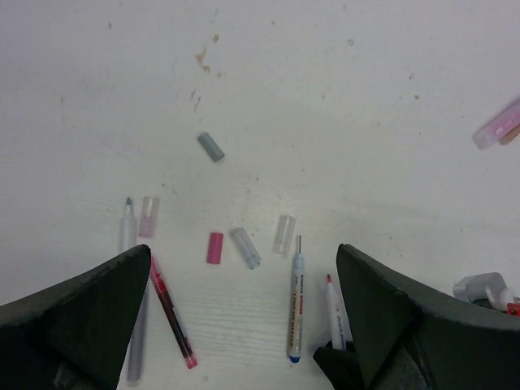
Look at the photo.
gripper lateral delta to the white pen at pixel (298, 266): 4.3 centimeters to the right
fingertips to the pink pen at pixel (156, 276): 17.8 centimeters
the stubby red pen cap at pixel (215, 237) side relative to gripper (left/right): Left
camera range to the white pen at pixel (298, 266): 32.3 centimeters
